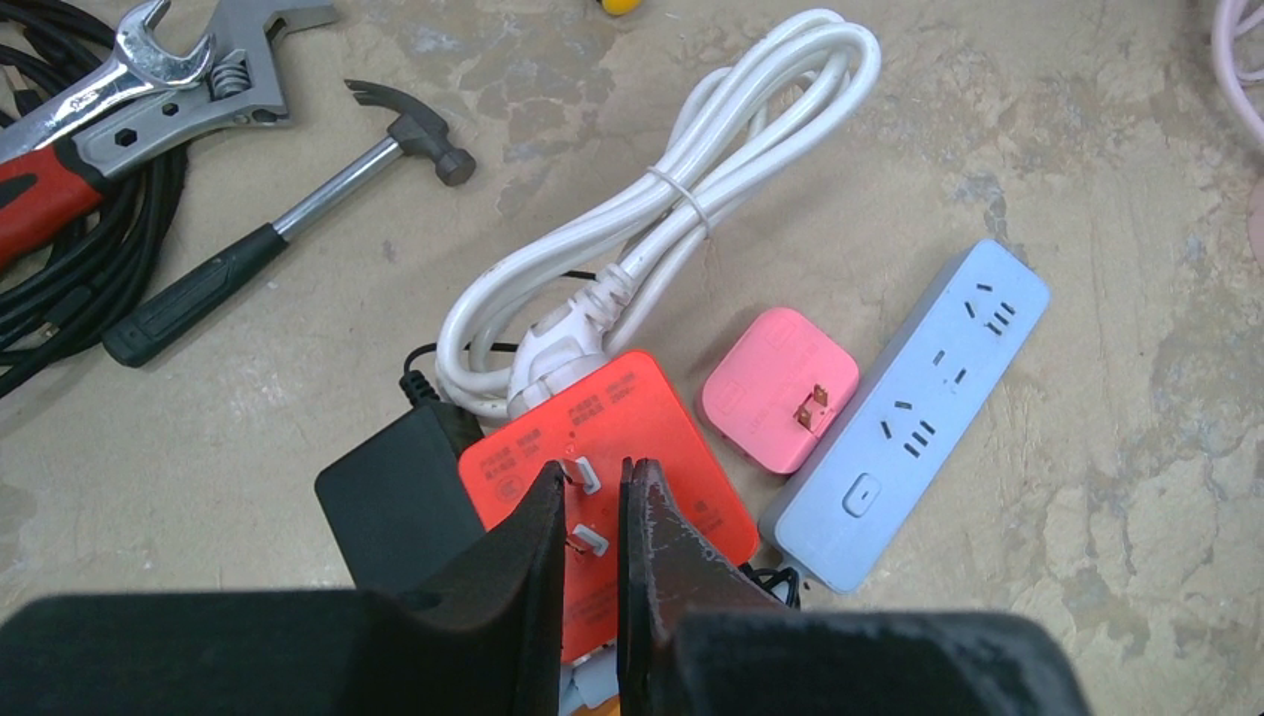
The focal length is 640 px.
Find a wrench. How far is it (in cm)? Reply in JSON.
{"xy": [142, 91], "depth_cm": 26.7}
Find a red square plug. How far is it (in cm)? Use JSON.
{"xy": [634, 433], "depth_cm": 15.6}
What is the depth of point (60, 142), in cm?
25.8
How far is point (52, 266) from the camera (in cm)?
25.2
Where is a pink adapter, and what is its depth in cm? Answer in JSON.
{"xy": [778, 388], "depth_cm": 27.9}
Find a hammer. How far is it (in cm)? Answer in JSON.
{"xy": [282, 223], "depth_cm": 27.2}
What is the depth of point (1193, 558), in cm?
30.8
